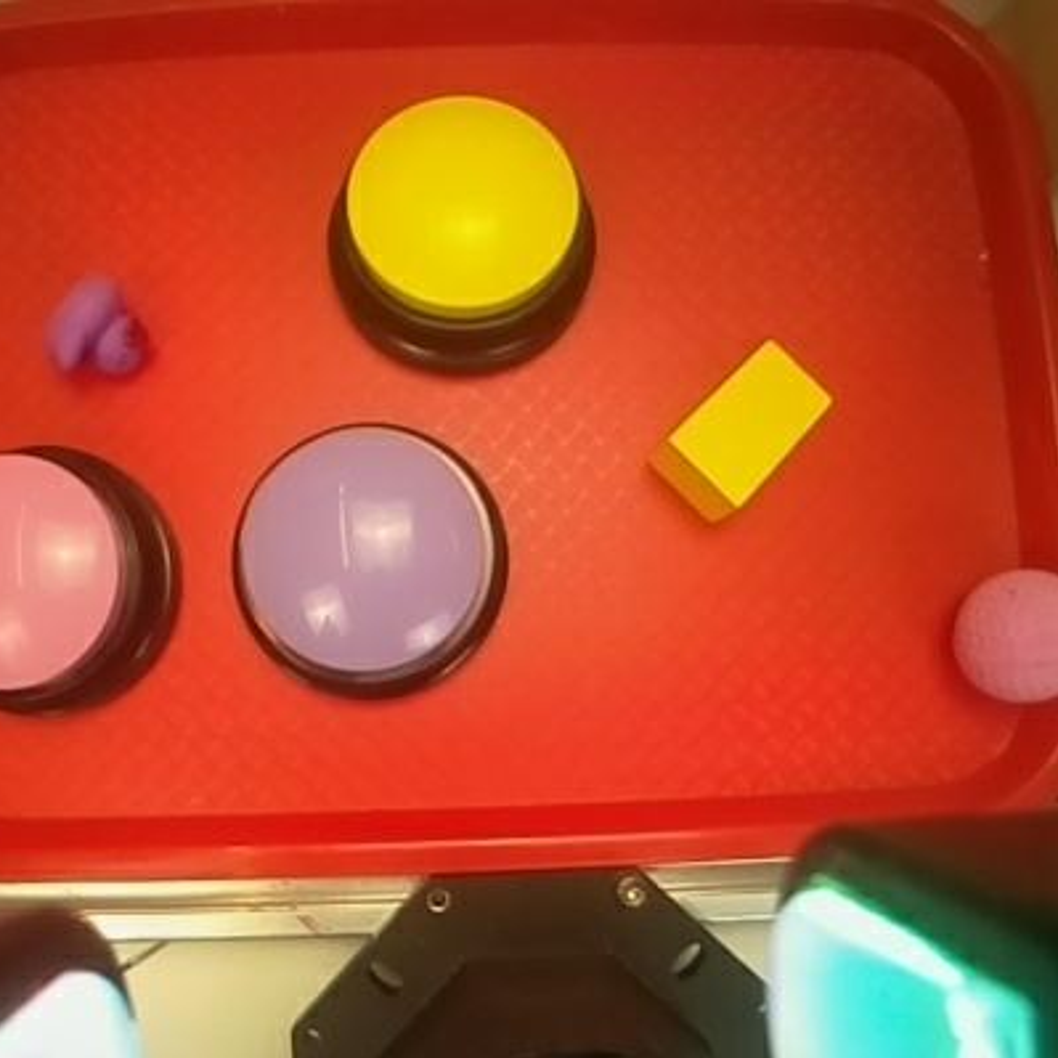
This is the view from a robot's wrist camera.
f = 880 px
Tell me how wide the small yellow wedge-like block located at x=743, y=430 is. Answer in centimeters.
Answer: Approximately 3.0 cm
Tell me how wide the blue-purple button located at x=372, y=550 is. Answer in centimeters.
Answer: Approximately 7.4 cm
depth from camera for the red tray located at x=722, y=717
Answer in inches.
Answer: Approximately 11.0 in
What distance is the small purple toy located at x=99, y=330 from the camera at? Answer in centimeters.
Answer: Approximately 26.7 cm
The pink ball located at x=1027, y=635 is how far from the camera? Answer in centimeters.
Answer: Approximately 25.4 cm
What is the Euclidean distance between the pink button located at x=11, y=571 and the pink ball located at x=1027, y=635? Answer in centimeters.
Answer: Approximately 29.5 cm
